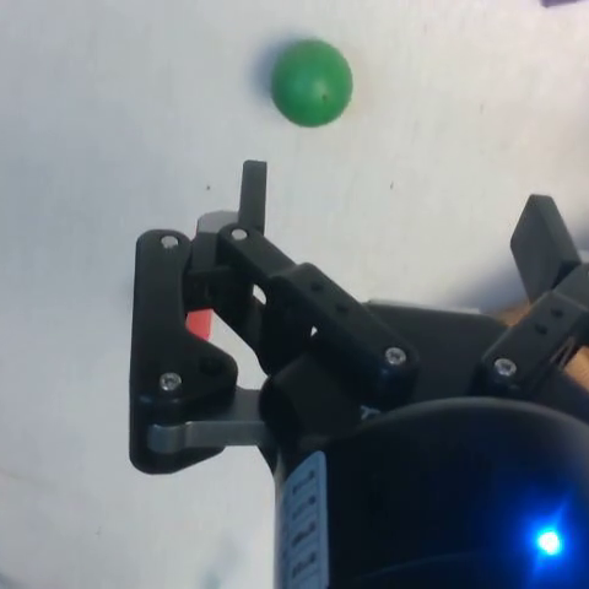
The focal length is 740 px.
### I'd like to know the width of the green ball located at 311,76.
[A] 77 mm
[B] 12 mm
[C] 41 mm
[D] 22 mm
C

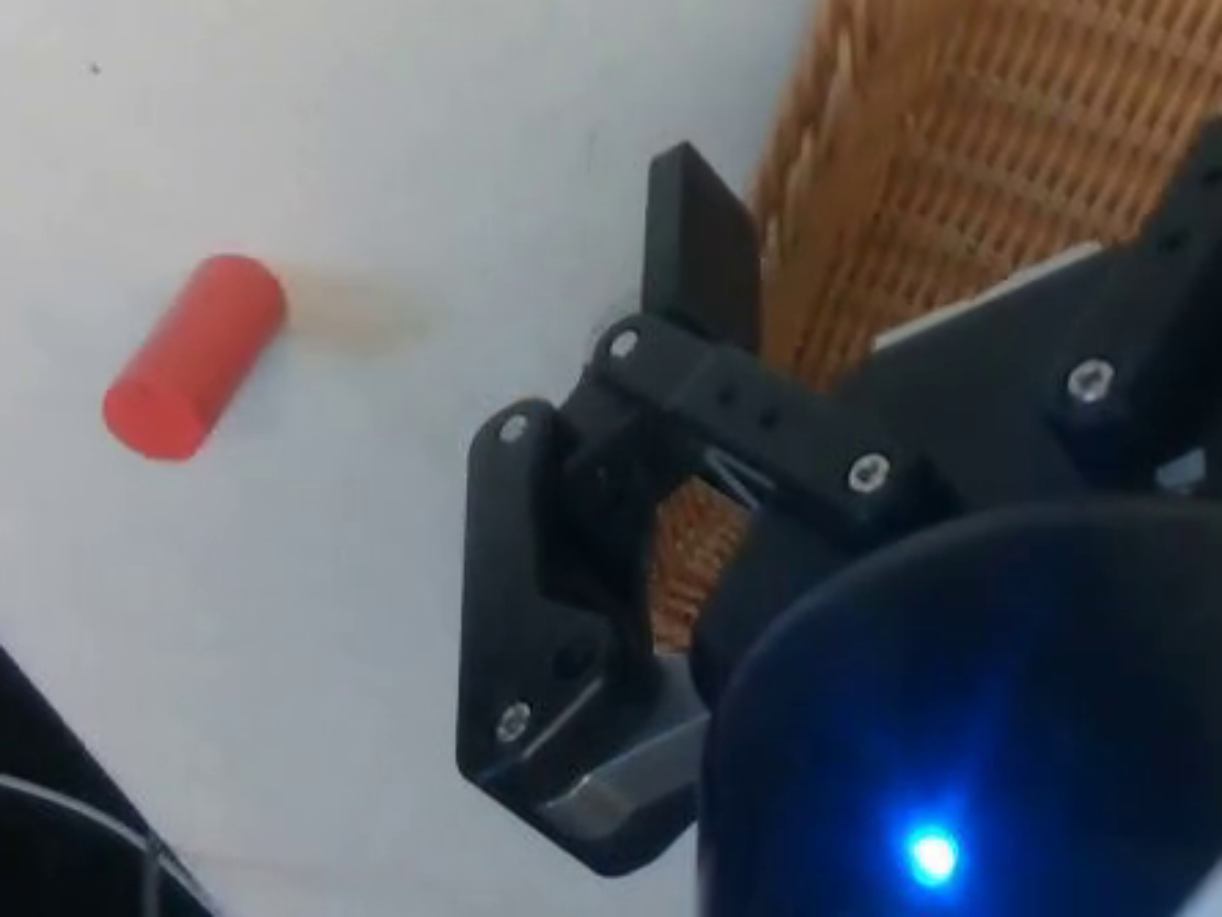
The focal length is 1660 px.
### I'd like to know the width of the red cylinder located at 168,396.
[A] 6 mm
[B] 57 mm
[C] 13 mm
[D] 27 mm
D

